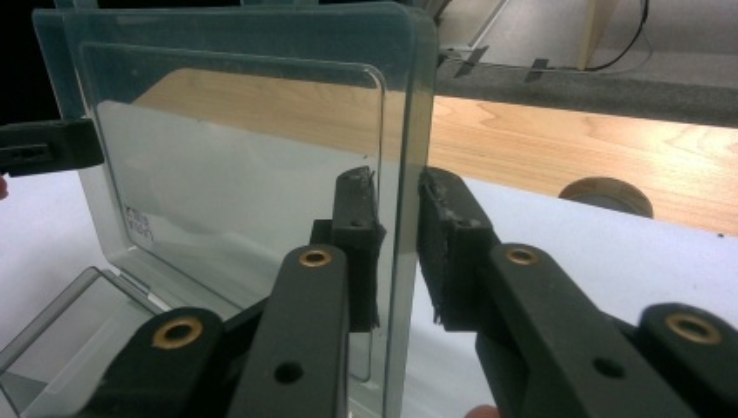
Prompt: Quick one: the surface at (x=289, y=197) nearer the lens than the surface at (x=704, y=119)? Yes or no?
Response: Yes.

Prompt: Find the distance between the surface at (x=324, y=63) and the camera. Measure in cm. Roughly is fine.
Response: 11

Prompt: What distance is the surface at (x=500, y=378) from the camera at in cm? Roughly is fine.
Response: 7

